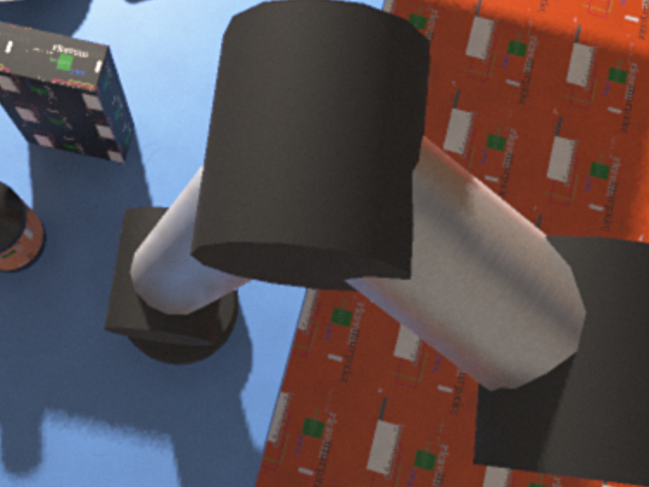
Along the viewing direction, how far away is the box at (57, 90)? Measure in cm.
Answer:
61.3 centimetres
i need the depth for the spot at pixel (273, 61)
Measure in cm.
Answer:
28.2 centimetres
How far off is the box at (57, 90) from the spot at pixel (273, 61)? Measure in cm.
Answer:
37.8 centimetres
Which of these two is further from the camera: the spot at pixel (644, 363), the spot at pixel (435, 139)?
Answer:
the spot at pixel (435, 139)
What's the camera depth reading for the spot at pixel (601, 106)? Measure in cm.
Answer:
158.0 centimetres
